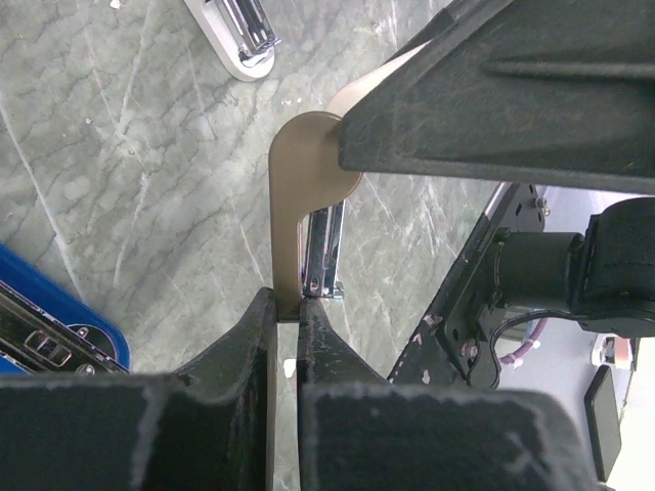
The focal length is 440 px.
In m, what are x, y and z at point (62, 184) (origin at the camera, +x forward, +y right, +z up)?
(0.156, -0.096, 0.022)

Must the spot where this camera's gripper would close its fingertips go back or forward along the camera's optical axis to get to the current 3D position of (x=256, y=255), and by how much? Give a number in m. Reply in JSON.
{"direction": "forward", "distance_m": 0.068}

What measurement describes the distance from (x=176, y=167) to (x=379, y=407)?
6.88 inches

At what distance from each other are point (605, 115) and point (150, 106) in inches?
6.22

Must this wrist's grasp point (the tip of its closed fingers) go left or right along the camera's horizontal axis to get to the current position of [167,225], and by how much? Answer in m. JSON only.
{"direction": "left", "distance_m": 0.056}

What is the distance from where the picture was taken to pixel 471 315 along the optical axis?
0.350m

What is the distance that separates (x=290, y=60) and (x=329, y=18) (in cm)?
4.2

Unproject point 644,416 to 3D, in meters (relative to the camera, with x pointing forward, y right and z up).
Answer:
(0.754, 0.532, -0.288)

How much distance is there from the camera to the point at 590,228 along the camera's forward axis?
0.330m

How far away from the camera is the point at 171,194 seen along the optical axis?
0.609 ft

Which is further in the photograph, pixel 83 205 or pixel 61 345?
pixel 83 205

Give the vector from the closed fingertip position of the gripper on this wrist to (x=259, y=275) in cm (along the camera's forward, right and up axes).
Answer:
(7.0, -2.2, 0.3)

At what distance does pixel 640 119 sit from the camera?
0.323 feet

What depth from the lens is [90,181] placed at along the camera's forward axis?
0.163 metres

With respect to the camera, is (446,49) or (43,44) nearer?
(446,49)

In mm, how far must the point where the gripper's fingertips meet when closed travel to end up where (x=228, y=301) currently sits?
67

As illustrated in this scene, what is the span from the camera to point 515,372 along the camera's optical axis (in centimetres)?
42.9

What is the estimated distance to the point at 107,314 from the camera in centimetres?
16.8

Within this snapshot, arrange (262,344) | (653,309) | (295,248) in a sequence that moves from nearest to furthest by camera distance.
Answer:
(262,344) < (295,248) < (653,309)

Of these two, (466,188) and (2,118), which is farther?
(466,188)

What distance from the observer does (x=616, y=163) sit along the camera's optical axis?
0.101m

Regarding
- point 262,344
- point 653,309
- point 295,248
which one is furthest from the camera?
point 653,309

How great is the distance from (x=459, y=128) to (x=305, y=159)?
0.040 metres

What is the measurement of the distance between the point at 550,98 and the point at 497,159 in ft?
0.054

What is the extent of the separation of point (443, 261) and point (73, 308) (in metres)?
0.257

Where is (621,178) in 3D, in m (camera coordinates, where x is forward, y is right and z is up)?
(0.099, 0.065, 0.015)

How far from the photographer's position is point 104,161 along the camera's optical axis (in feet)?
0.546
